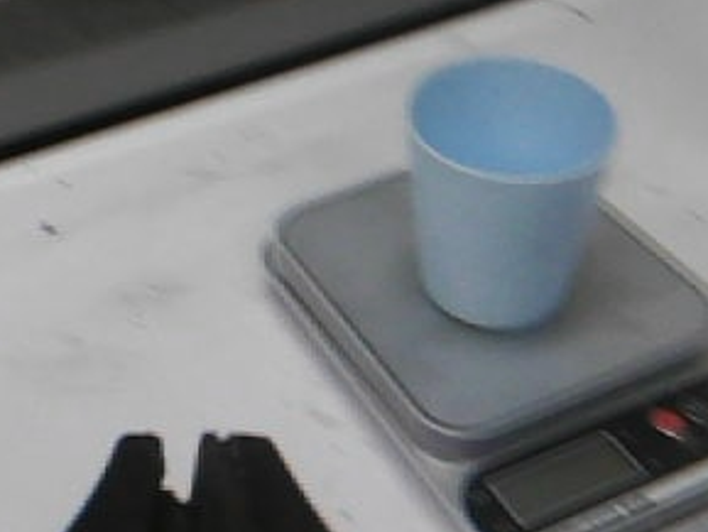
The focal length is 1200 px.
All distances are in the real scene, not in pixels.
- est. distance point [160, 288] to point [226, 484]: 45.1 cm.
- point [226, 484] distance from viewpoint: 10.7 cm.
- distance from camera to point [37, 136]: 62.9 cm.
- camera depth of point [368, 145]: 63.7 cm.
